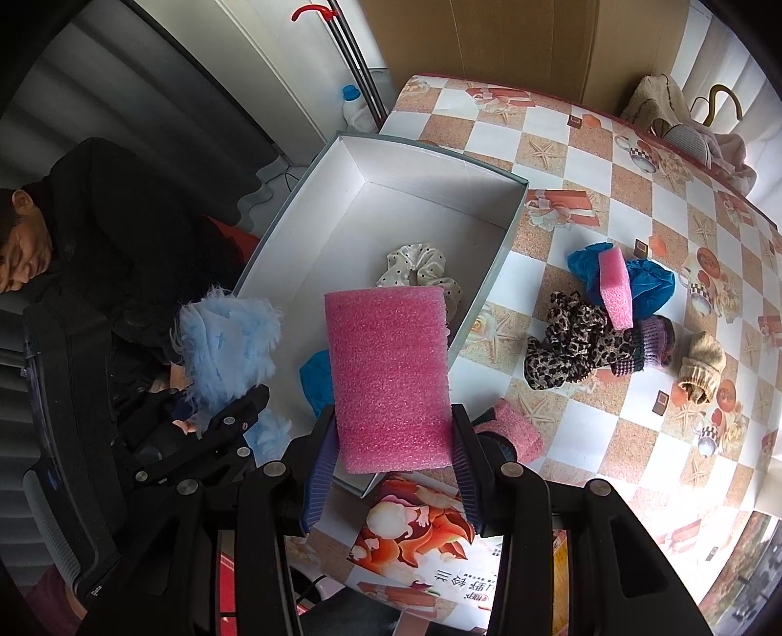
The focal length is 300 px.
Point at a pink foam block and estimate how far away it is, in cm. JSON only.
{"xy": [391, 377], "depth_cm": 10.8}
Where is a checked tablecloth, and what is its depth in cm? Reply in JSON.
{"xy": [561, 147], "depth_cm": 29.5}
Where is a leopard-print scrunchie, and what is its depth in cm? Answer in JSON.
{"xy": [566, 346], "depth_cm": 24.5}
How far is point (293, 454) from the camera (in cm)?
8.4
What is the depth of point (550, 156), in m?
0.299
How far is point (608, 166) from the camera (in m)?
0.276
